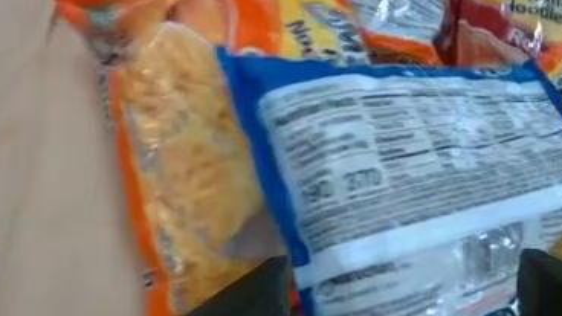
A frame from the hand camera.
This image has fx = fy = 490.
Query: how far till the fingertips are even with the blue-white packet at x=429, y=187
(in millimetres) Leave out the unit.
Result: 57
Query: In the wrist-mounted camera's picture, how far above or below the tool's aim does the blue-white packet at x=429, y=187 appear? (in millimetres) Leave out the unit. Use signs: + is down.
Result: -3
Query: How far should you strafe to line up with the blue-white packet at x=429, y=187? (in millimetres) Leave out the unit. Use signs: + is left.
Result: -14
